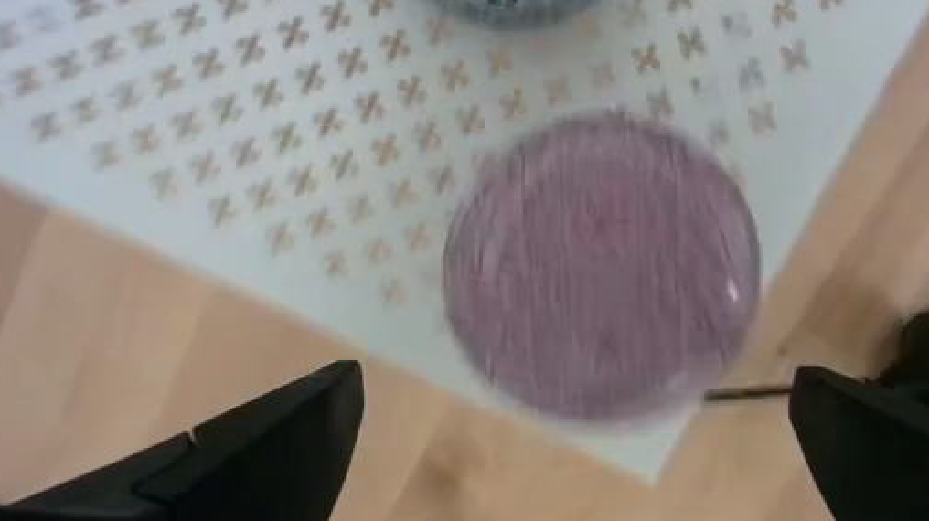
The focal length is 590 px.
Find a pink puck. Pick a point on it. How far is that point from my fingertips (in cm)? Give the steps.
Where the fingertips would meet: at (574, 389), depth ≈ 11.0 cm
Pink puck: at (602, 262), depth ≈ 11.9 cm
Forward = object depth - fingertip depth = 11.9 - 11.0 = 0.9 cm
Right of the fingertips ≈ 0.7 cm
Down from the fingertips ≈ -2.4 cm
Straight-line distance = √(forward² + right² + down²) = √(0.9² + 0.7² + (-2.4)²) = 2.7 cm
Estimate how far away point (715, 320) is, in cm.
12.1
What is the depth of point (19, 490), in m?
0.339
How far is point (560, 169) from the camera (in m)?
0.117
